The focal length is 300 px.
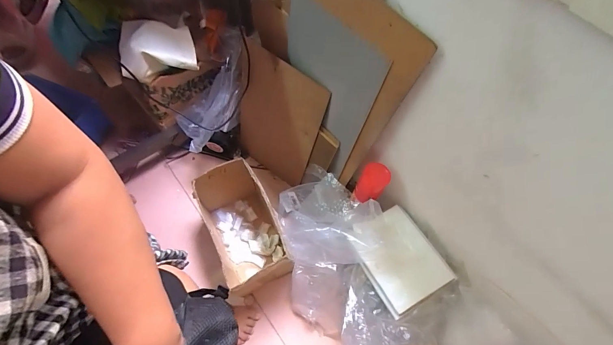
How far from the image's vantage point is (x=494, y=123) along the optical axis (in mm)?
464

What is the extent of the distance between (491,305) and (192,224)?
0.846m

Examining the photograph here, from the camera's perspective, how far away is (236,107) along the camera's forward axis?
92.4 cm

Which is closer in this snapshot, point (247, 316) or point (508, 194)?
point (508, 194)

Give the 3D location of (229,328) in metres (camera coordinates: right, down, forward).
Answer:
(-0.111, 0.224, 0.430)

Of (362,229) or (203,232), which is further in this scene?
(203,232)

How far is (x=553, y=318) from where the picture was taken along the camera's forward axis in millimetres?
537

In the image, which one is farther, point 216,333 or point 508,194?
point 508,194

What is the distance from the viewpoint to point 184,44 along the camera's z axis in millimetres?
758

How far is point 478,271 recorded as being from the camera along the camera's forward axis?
0.634 m

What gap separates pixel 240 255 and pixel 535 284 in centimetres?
73.3

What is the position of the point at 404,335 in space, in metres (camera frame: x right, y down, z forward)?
(0.203, 0.339, 0.621)

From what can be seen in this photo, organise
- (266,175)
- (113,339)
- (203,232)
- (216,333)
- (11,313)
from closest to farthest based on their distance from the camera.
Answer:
(11,313) < (113,339) < (216,333) < (203,232) < (266,175)

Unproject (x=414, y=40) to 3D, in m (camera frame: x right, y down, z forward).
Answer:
(0.165, -0.201, 0.456)

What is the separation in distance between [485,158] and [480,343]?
0.391m

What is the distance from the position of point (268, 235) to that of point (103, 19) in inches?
30.99

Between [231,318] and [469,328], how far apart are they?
19.70 inches

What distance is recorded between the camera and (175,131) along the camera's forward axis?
3.344ft

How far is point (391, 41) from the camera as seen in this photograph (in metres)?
0.489

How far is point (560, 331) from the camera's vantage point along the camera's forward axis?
1.747 ft

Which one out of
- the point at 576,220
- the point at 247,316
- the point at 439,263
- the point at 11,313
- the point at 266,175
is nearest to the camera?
the point at 11,313

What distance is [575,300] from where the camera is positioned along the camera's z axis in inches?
20.03

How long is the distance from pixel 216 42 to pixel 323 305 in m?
0.785
